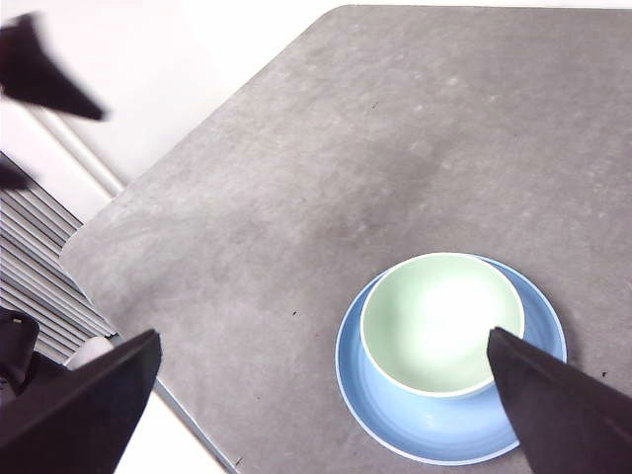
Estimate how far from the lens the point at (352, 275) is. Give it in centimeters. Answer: Roughly 50.9 cm from the viewpoint.
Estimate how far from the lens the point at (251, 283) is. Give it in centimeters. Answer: Roughly 55.6 cm from the viewpoint.
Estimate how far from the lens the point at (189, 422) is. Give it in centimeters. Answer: Roughly 46.7 cm from the viewpoint.
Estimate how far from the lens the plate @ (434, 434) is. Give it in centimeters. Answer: Roughly 37.3 cm from the viewpoint.
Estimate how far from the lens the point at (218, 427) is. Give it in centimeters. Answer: Roughly 44.9 cm from the viewpoint.
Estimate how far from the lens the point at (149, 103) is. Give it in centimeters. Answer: Roughly 136.7 cm from the viewpoint.
